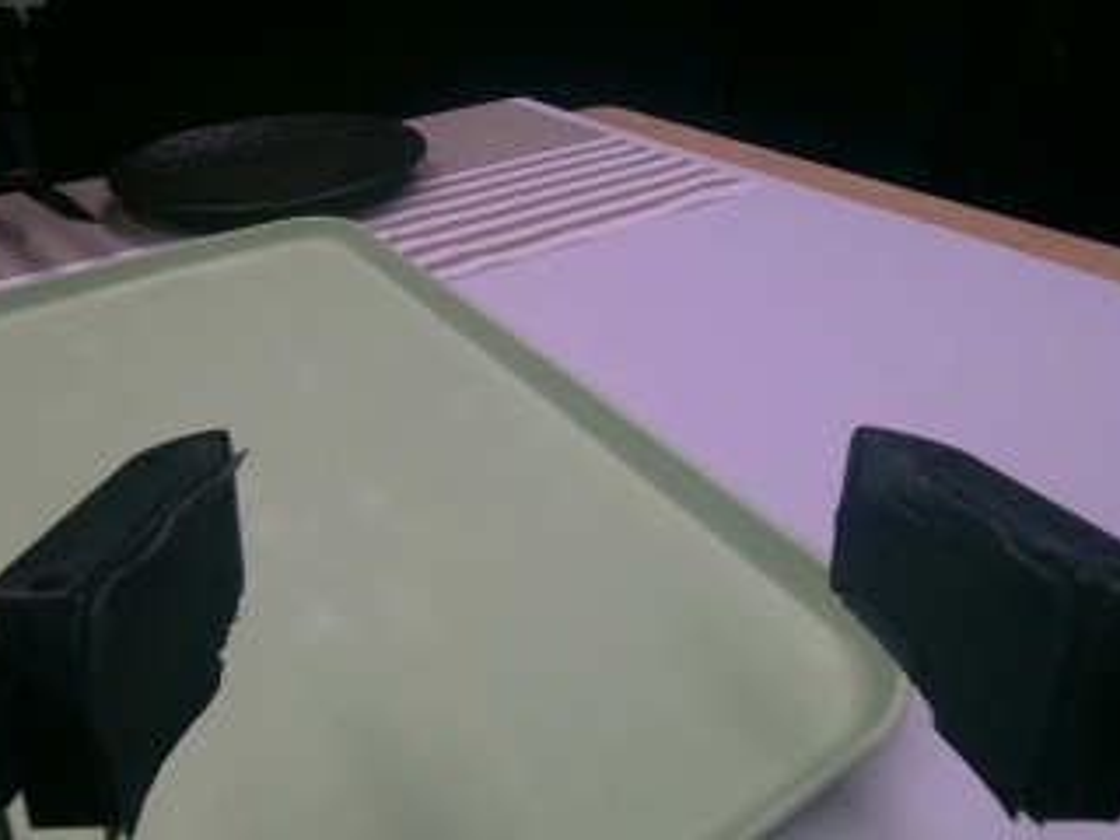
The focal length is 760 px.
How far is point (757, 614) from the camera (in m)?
0.200
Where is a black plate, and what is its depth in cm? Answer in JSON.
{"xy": [285, 166], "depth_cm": 53.5}
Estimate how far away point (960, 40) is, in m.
1.342
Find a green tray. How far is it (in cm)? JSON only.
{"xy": [547, 656], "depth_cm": 19.3}
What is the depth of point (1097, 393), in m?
0.282
